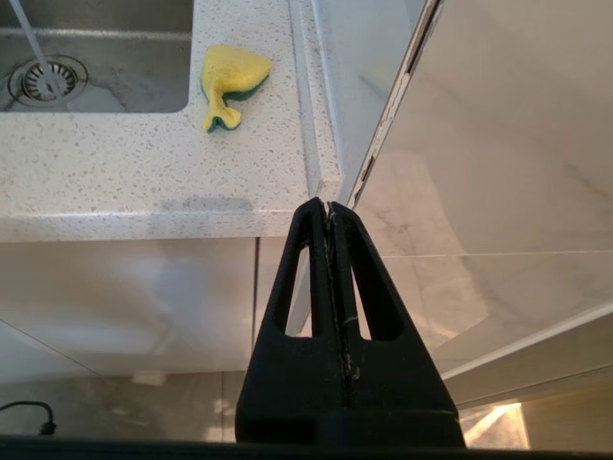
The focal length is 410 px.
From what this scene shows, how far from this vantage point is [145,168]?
1.016 feet

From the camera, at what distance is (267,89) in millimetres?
366

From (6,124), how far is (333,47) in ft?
0.860

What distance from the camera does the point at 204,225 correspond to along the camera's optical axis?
0.304 meters

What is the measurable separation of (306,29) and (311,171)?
13.7 cm

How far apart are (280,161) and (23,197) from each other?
0.191 metres

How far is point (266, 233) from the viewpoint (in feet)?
1.031

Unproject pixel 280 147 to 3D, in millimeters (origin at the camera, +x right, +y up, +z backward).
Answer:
(-22, 67, -337)

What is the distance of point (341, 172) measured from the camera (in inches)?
11.00

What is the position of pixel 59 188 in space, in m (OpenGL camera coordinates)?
(-0.181, 0.030, -0.291)

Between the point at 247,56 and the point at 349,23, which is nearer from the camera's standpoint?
the point at 349,23

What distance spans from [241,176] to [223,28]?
181mm

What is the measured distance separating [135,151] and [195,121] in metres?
0.055

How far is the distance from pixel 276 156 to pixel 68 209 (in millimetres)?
159

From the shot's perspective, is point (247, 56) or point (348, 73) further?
point (247, 56)

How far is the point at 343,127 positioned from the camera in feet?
0.922

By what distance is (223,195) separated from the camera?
307 mm

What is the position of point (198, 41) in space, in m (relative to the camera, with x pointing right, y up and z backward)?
(-0.104, 0.179, -0.388)

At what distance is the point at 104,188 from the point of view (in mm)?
296

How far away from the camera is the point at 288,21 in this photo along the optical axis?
0.418m
